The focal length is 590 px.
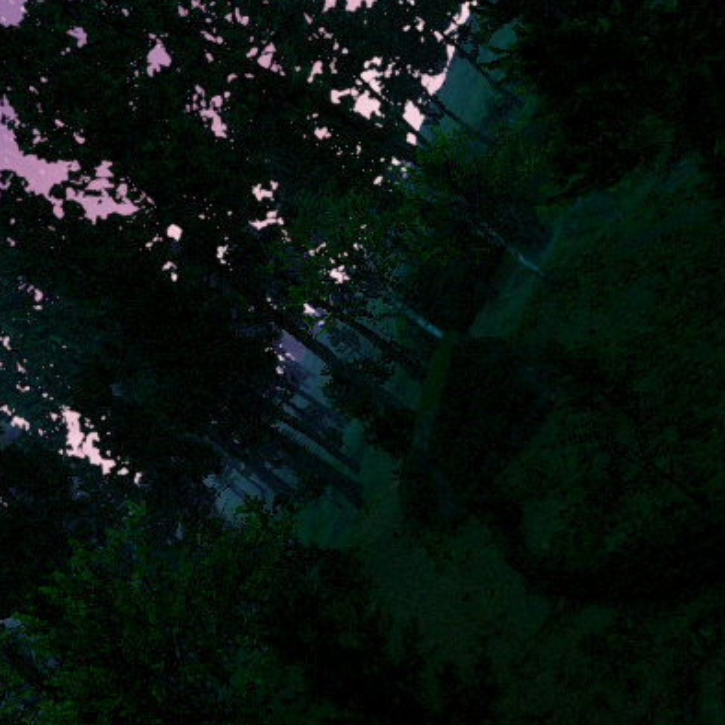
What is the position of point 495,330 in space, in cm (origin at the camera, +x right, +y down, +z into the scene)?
(896, -211, 4190)

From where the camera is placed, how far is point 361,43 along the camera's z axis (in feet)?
186

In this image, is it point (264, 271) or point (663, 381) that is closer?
point (663, 381)

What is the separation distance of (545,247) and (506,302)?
16.6 ft

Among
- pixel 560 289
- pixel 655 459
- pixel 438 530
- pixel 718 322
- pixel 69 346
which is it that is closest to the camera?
pixel 655 459

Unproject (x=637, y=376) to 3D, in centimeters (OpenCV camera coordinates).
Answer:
(935, 54, 2141)

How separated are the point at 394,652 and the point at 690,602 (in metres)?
12.3

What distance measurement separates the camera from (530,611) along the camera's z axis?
627 inches

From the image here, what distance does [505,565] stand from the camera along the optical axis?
19.5m

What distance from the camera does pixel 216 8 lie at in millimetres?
48107

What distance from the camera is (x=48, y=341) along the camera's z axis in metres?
71.9

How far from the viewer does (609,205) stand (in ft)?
130

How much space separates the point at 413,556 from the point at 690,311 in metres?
14.7

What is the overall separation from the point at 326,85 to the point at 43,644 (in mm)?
52211

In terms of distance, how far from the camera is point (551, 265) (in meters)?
38.0

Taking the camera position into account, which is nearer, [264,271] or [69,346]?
[264,271]

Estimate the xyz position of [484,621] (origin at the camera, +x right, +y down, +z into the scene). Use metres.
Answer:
(3.70, 8.05, 18.43)

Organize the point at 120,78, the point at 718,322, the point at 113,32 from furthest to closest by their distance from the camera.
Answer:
the point at 113,32 → the point at 120,78 → the point at 718,322

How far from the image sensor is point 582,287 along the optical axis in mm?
29025

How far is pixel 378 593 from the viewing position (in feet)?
88.6

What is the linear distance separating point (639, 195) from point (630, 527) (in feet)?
91.8

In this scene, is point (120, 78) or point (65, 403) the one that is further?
point (65, 403)

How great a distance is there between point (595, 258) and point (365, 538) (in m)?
19.6
